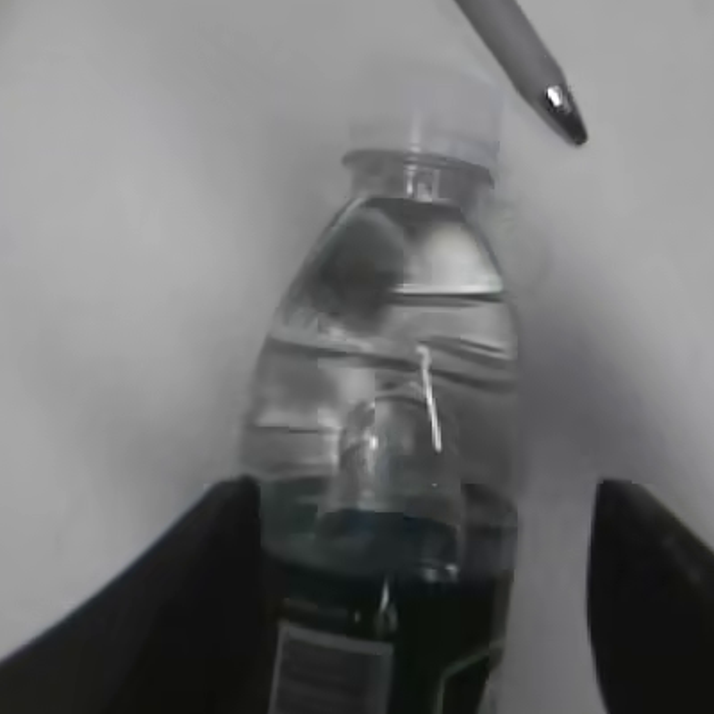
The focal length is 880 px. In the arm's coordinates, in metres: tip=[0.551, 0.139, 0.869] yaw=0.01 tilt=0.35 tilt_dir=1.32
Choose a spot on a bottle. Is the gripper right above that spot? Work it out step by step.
Bottle: pixel (381, 447)
Where the gripper would land: (400, 500)
Offset right in the picture: about -0.003 m
Offset up in the picture: about 0.009 m
Picture right, in the arm's axes = (cos(yaw), sin(yaw)) = (cos(0.01), sin(0.01)) = (1.000, 0.010)
Picture up, in the arm's axes = (-sin(yaw), cos(yaw)) = (-0.010, 1.000)
Move = offset right * picture right + offset up * picture up = -0.003 * (1.000, 0.010) + 0.009 * (-0.010, 1.000) = (-0.003, 0.009) m
Goal = tip + move = (0.551, 0.139) + (-0.003, 0.009) = (0.548, 0.148) m
Distance to move = sqrt((-0.003)^2 + 0.009^2) = 0.009 m
Lined up (within 0.02 m)? 0.009 < 0.02, so yes
